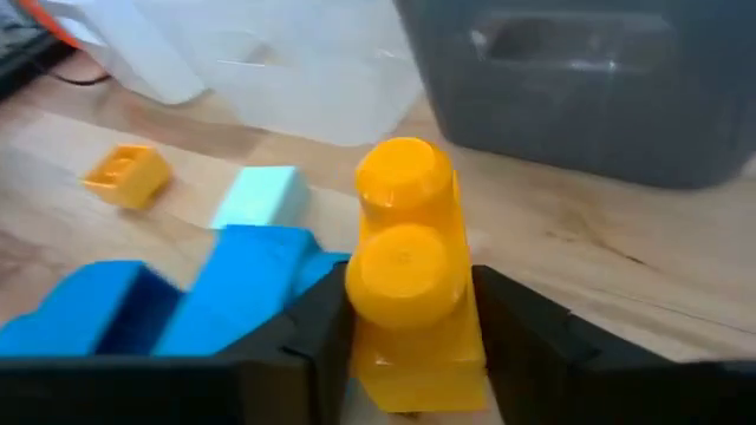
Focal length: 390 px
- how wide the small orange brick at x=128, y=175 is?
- about 3.9 centimeters
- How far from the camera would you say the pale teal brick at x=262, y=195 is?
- about 18.0 centimeters
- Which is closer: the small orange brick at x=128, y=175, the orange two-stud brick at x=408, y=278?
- the orange two-stud brick
